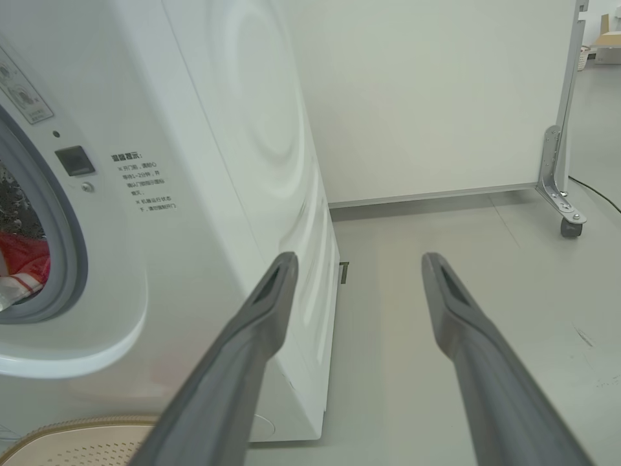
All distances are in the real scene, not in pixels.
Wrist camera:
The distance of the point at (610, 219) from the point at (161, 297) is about 91 centimeters.
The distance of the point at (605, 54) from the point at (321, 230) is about 255 centimeters.
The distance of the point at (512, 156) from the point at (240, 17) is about 69 centimeters.
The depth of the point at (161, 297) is 28 centimeters.
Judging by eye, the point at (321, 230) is 58 centimeters from the camera.
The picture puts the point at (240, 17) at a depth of 31 centimeters.
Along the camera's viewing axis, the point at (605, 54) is 181 centimeters out.
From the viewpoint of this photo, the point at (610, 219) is 65 centimeters away.
